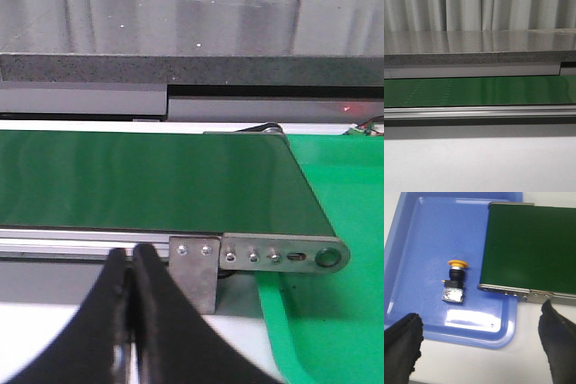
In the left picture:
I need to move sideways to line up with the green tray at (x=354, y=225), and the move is 203 millimetres to the right.
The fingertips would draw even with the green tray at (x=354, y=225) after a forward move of 264 millimetres.
